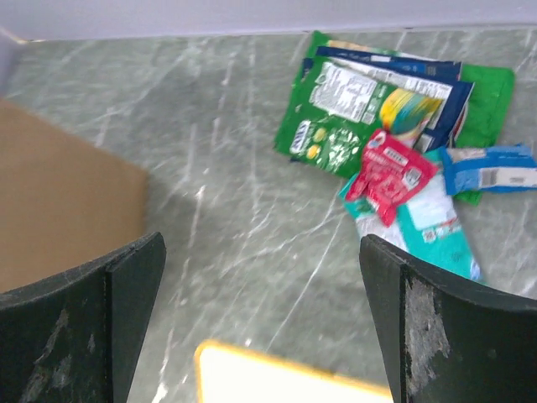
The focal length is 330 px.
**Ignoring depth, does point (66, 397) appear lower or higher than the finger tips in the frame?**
lower

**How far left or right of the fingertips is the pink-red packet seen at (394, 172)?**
right: 14.5 cm

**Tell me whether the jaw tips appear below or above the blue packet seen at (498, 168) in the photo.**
below

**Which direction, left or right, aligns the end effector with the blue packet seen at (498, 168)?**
right

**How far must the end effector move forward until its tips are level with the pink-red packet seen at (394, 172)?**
around 19.1 cm

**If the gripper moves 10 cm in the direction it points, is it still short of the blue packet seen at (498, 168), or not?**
yep

